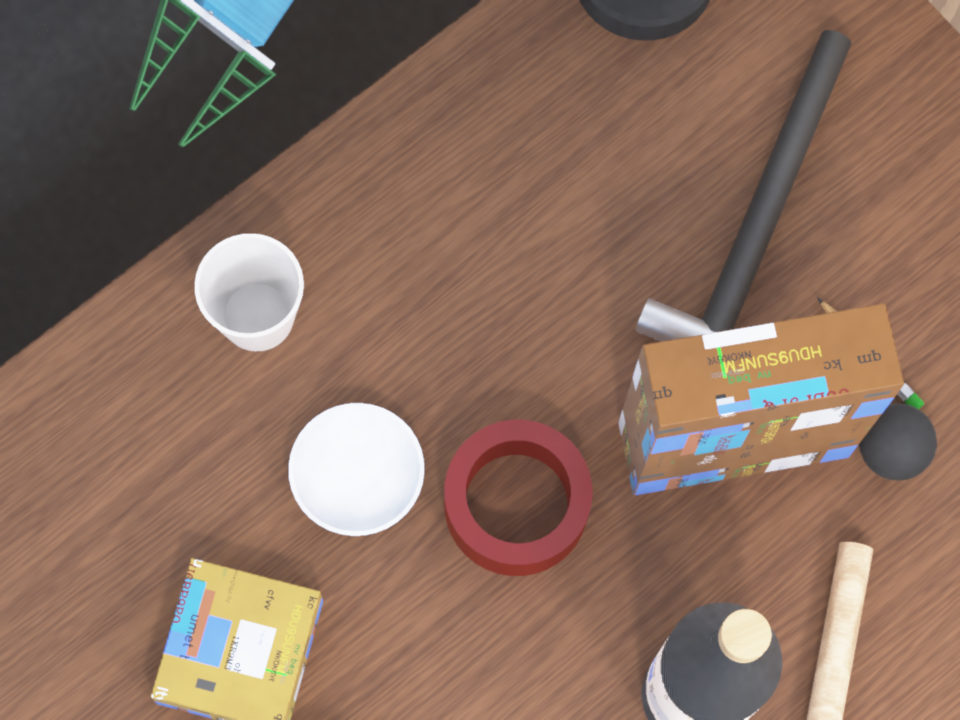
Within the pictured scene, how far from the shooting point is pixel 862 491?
1.725m

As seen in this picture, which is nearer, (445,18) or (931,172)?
(931,172)

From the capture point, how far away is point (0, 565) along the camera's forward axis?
170.0 cm

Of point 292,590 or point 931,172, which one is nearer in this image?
point 292,590

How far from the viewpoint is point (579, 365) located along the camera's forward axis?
5.731ft

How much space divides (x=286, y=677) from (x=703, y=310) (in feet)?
1.381

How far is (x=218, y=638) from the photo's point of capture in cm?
164.4

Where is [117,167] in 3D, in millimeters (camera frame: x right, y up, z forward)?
(-325, 173, 2081)

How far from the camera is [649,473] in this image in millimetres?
1652

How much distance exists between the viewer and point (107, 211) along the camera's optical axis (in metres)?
2.150

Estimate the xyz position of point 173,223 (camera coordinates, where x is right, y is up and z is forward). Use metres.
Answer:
(-0.304, 0.135, 2.298)

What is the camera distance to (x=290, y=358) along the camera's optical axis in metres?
1.745

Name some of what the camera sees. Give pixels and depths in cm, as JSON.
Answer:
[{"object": "bowl", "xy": [356, 469], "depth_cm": 171.9}, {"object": "hammer", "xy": [761, 203], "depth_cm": 175.7}]

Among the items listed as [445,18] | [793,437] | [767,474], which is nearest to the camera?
[793,437]

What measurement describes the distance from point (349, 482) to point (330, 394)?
0.070 meters

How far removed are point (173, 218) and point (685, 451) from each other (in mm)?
841

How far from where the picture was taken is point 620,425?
5.659 ft

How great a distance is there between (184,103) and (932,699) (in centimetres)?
85.0
